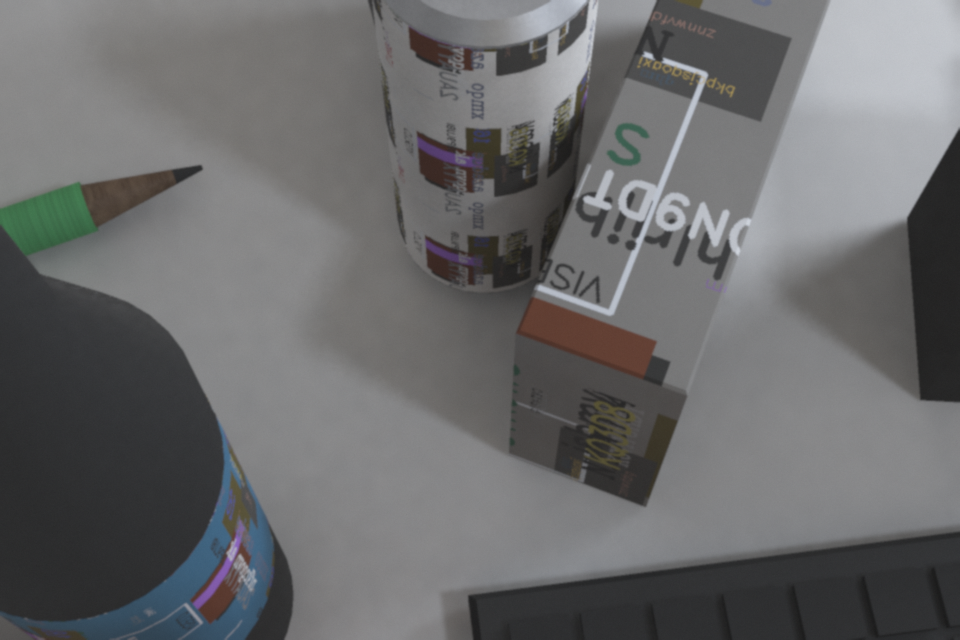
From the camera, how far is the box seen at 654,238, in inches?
13.1

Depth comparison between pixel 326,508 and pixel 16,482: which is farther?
pixel 326,508

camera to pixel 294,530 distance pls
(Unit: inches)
15.5

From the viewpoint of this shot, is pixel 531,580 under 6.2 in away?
No.

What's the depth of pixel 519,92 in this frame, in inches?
12.7

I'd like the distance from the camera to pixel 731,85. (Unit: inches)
13.8

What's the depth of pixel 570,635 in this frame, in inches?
14.4

